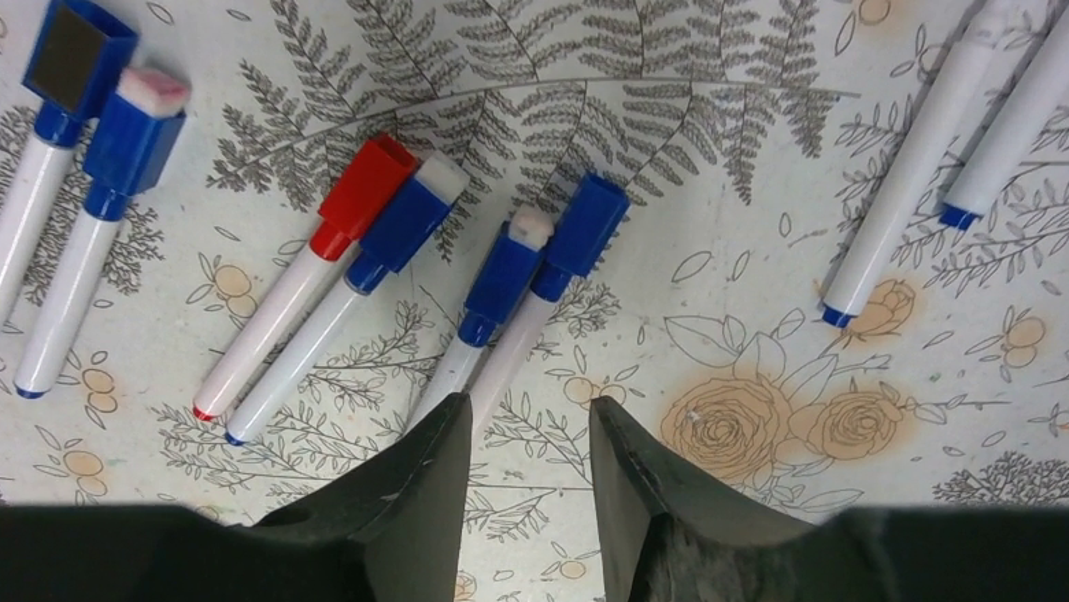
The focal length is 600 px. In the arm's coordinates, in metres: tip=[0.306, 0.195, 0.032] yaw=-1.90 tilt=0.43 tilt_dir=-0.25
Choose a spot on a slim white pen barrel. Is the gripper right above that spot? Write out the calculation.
Slim white pen barrel: at (45, 161)
Where the gripper would land: (534, 354)
Error right in the image ≈ -0.120 m
Error up in the image ≈ 0.057 m
Image right, in the arm's axes = (cos(yaw), sin(yaw)) = (cos(-1.90), sin(-1.90)) = (-0.323, -0.946)
Image up, in the arm's axes = (-sin(yaw), cos(yaw)) = (0.946, -0.323)
Move = error right × image right + error up × image up = -0.120 × (-0.323, -0.946) + 0.057 × (0.946, -0.323) = (0.093, 0.095) m
Goal = tip + move = (0.306, 0.195) + (0.093, 0.095) = (0.399, 0.290) m
Length of the move = √(0.093² + 0.095²) = 0.133 m
Lined up (within 0.02 m)? 0.133 ≥ 0.02, so no
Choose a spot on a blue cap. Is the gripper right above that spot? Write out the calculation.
Blue cap: at (598, 206)
Where the gripper would land: (534, 354)
Error right in the image ≈ 0.016 m
Error up in the image ≈ 0.047 m
Image right, in the arm's axes = (cos(yaw), sin(yaw)) = (cos(-1.90), sin(-1.90)) = (-0.323, -0.946)
Image up, in the arm's axes = (-sin(yaw), cos(yaw)) = (0.946, -0.323)
Move = error right × image right + error up × image up = 0.016 × (-0.323, -0.946) + 0.047 × (0.946, -0.323) = (0.039, -0.030) m
Goal = tip + move = (0.306, 0.195) + (0.039, -0.030) = (0.345, 0.165) m
Length of the move = √(0.039² + (-0.030)²) = 0.049 m
Lined up (within 0.02 m)? 0.049 ≥ 0.02, so no
